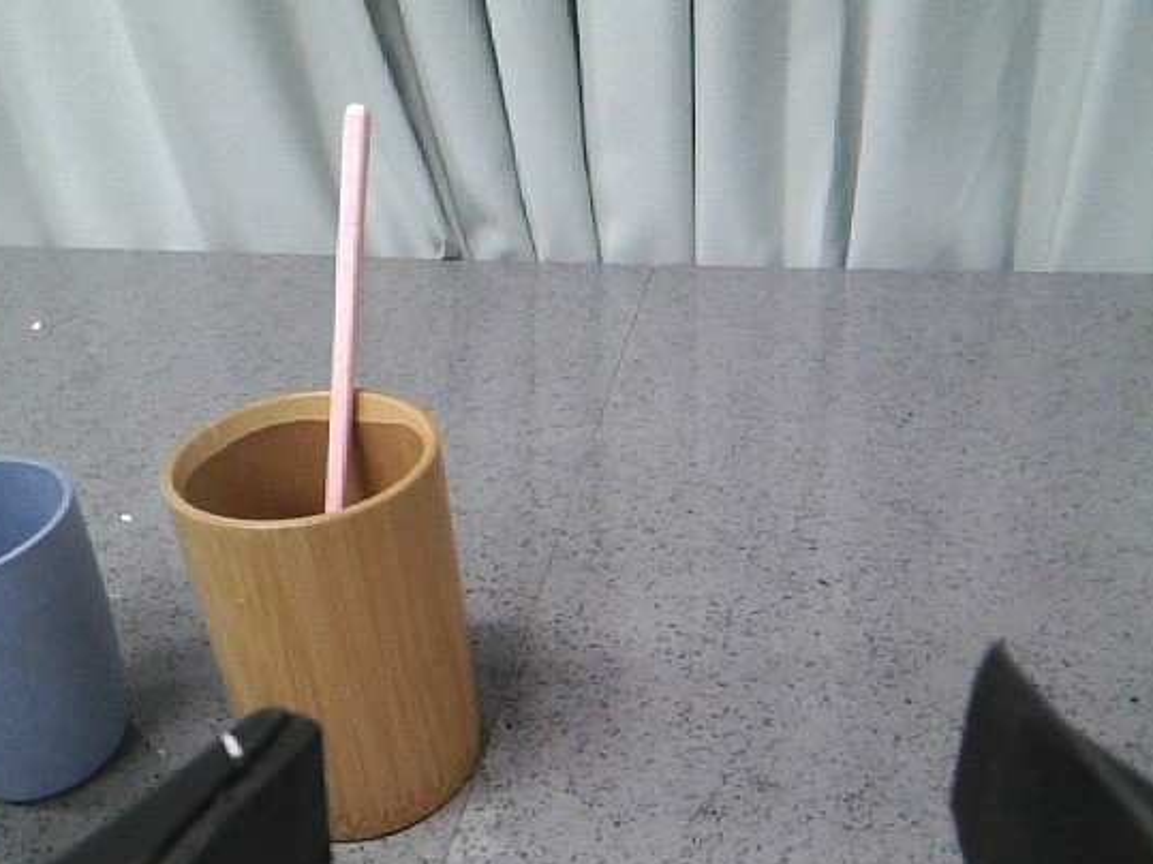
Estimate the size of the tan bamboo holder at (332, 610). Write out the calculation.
Physical span ≈ 14.9 cm
Opposite edges: (282, 397), (407, 824)
Span in pixels = √((407 − 282)² + (824 − 397)²) = 445 px
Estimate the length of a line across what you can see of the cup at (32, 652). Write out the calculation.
Physical span ≈ 11.8 cm
Opposite edges: (32, 460), (32, 798)
Span in pixels = 798 − 460 = 338 px
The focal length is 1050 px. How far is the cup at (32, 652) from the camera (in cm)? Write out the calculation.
Depth = focal length × physical span / span in pixels = 1050 × 11.8 / 338 = 36.7 cm
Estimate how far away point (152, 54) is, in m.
0.747
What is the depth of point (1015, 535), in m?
0.485
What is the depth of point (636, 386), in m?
0.622
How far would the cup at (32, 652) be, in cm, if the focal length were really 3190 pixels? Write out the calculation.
Depth = focal length × physical span / span in pixels = 3190 × 11.8 / 338 = 111.4 cm
